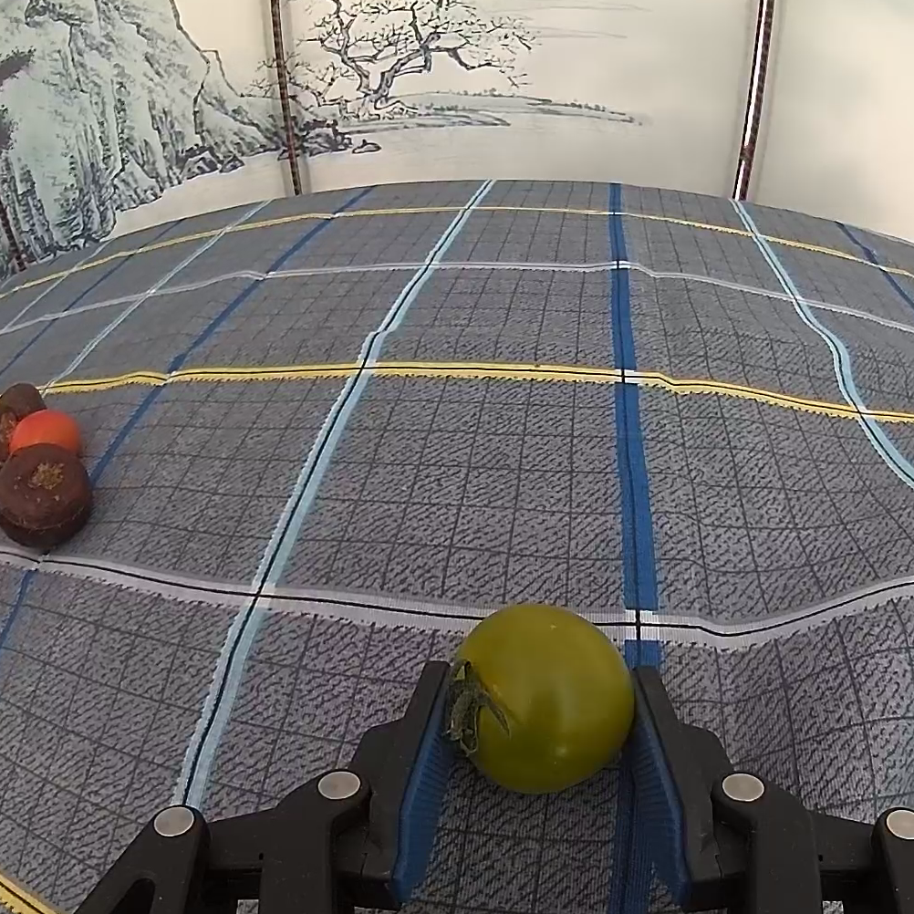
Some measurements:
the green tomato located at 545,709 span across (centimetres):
3.8
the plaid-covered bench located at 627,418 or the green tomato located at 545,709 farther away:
plaid-covered bench
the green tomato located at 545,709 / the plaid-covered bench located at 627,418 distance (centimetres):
12.2
